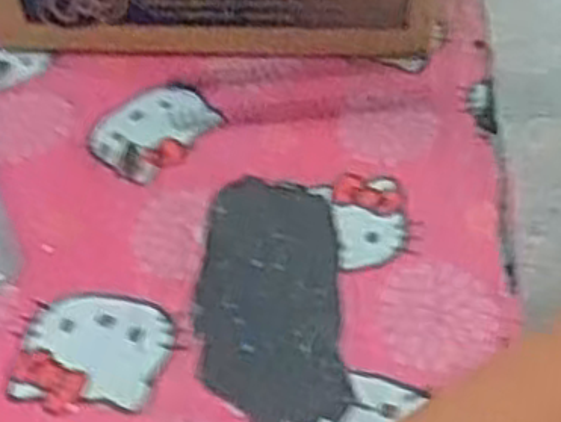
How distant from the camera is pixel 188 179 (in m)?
0.612

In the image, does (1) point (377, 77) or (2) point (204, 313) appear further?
(1) point (377, 77)

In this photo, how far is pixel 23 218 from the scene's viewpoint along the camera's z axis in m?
0.600

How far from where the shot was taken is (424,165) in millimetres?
604

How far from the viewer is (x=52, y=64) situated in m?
0.709

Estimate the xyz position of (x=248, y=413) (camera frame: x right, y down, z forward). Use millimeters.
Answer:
(-15, 96, 496)

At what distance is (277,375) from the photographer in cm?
51.1

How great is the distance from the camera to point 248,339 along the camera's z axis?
1.737ft

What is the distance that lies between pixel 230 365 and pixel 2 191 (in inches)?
7.65

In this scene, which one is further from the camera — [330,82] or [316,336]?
[330,82]

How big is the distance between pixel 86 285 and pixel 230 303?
0.082m

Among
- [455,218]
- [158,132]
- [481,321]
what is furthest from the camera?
[158,132]

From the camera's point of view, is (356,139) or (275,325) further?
(356,139)

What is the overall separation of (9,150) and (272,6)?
0.191m

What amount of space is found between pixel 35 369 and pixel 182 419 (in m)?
0.084

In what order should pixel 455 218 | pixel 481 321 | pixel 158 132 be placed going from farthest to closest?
pixel 158 132
pixel 455 218
pixel 481 321

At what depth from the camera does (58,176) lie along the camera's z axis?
630mm

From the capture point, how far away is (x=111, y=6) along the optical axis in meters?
0.677

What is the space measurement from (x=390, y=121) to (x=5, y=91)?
263 mm

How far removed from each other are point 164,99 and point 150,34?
0.053 meters

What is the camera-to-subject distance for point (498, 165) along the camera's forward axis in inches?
24.08

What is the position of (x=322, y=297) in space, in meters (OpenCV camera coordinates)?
(0.022, 0.045, 0.544)

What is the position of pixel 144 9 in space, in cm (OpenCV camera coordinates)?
(-9.0, -13.3, 67.6)
